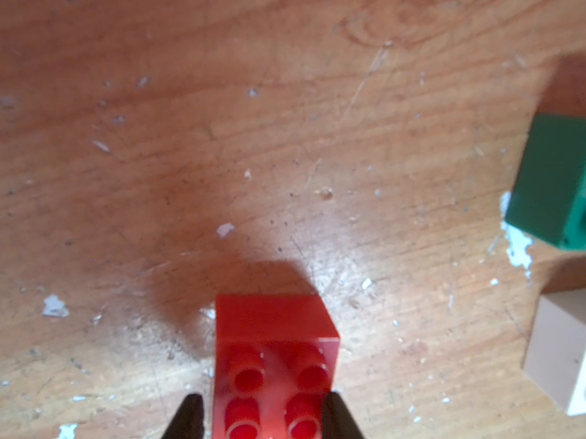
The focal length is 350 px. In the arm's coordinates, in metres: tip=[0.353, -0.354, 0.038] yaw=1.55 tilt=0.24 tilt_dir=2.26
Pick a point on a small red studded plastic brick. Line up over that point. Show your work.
Small red studded plastic brick: pixel (272, 387)
Going straight down, the gripper lands at: (261, 412)
Offset right in the image ≈ 0.002 m
Offset up in the image ≈ 0.010 m
Image right, in the arm's axes = (cos(yaw), sin(yaw)) = (cos(1.55), sin(1.55)) = (0.021, 1.000)
Image up, in the arm's axes = (-sin(yaw), cos(yaw)) = (-1.000, 0.021)
Move = offset right × image right + offset up × image up = 0.002 × (0.021, 1.000) + 0.010 × (-1.000, 0.021) = (-0.010, 0.002) m
New position = tip + move = (0.353, -0.354) + (-0.010, 0.002) = (0.343, -0.352) m
Distance to move = √((-0.010)² + 0.002²) = 0.010 m
Lined up before the move (within 0.02 m)? 0.010 < 0.02, so yes
